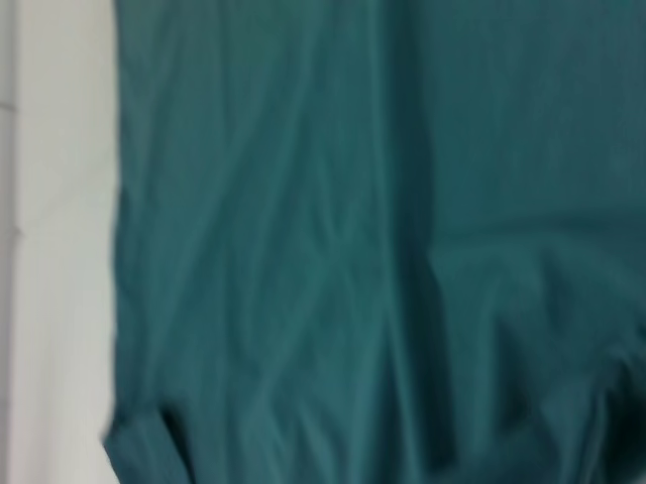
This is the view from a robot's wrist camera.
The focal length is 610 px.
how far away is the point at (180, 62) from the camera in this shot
48.1 cm.
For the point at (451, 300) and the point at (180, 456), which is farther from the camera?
The point at (180, 456).
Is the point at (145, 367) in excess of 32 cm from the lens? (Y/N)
Y.
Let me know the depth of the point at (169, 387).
43.8 cm.
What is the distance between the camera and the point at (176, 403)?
42.9 cm.
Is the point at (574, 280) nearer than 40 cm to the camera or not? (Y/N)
Y.
